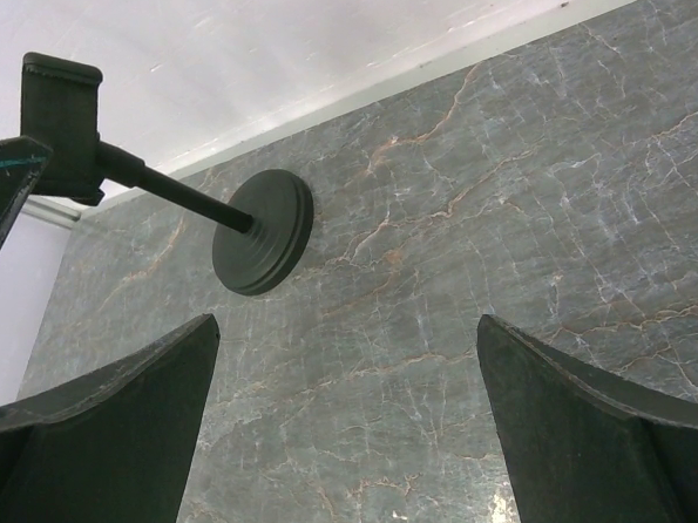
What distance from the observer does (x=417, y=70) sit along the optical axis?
14.31 inches

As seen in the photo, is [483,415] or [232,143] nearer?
[483,415]

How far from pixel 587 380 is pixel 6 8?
492 mm

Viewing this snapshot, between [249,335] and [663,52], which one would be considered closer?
[663,52]

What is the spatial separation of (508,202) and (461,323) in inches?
2.95

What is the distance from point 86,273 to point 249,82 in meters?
0.389

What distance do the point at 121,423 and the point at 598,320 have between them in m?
0.205

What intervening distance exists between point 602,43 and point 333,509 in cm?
31.3

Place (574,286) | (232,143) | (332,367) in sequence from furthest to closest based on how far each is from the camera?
(232,143)
(332,367)
(574,286)

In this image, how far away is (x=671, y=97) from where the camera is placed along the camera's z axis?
0.226 metres

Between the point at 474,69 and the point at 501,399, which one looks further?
the point at 474,69

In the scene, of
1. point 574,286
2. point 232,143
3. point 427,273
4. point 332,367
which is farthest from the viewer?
point 232,143

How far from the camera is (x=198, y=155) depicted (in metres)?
0.542

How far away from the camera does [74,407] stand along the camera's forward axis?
79 millimetres

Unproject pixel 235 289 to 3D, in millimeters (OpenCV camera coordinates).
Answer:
(-94, 23, 382)

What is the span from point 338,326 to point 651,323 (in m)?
0.183

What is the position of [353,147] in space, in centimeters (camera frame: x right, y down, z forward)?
(0.4, -9.1, 36.5)

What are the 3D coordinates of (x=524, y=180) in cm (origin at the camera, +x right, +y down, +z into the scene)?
(10.1, -4.7, 26.2)

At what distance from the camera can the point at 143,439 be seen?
0.097m

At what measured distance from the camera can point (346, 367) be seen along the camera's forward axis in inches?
11.76

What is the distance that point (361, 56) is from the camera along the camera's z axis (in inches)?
14.72

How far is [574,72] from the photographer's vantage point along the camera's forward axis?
0.868 ft

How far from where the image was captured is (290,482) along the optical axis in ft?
0.976
